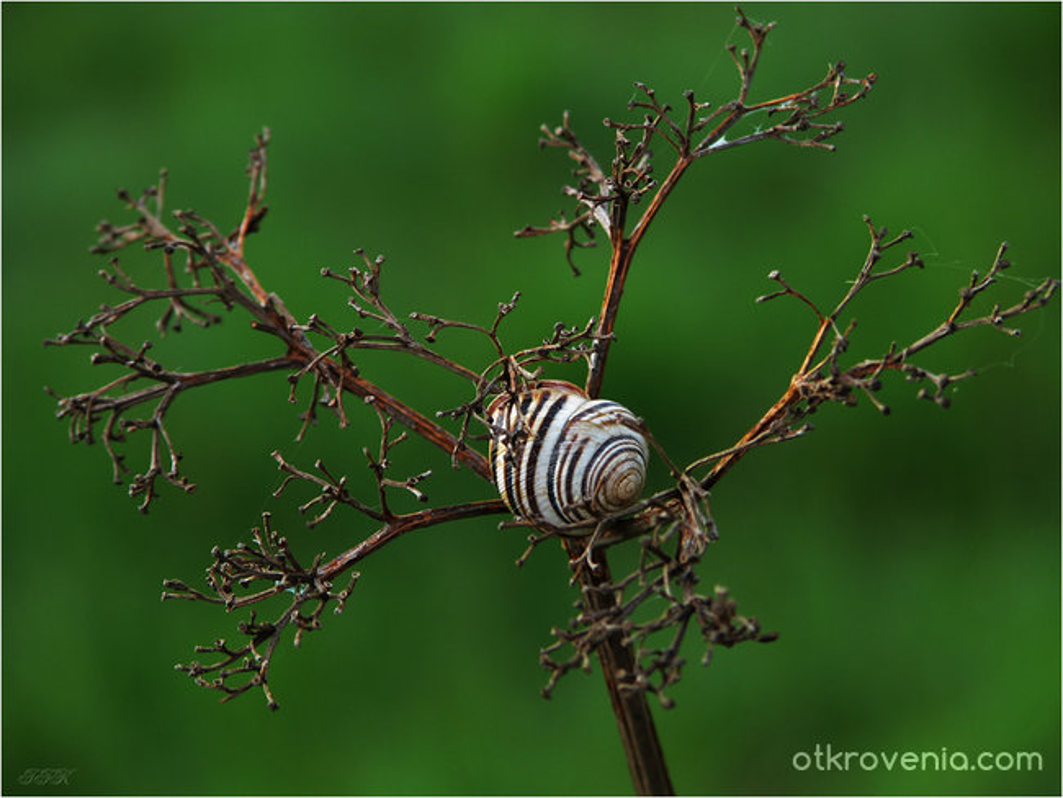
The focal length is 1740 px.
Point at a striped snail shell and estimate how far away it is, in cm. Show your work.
Position in the image: (565, 455)
Opposite edges: (488, 417), (643, 483)
Size in the image = √((643 - 488)² + (483 - 417)²) = 168 px
True size ≈ 1.8 cm
Distance = focal length · true size / size in the image = 1740 · 1.8 / 168 = 18.6 cm
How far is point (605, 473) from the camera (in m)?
0.185
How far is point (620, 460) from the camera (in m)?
0.186
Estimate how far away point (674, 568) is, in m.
0.181
